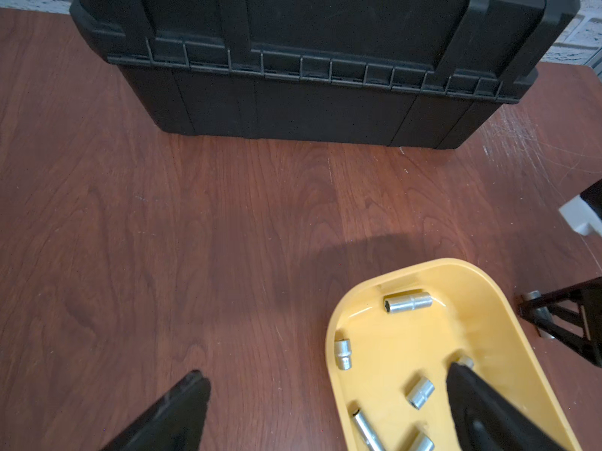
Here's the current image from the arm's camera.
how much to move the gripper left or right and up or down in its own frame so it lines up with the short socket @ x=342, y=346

1.0 centimeters to the right, 10.1 centimeters down

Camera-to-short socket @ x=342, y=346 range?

22.6 centimeters

